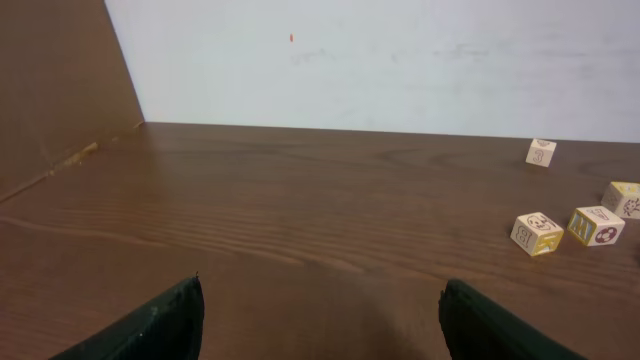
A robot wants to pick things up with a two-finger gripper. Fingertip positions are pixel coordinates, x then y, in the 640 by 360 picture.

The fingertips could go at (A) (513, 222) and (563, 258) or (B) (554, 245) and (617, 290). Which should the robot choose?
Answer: A

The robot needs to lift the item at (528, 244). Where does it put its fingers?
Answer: [[513, 222], [554, 261]]

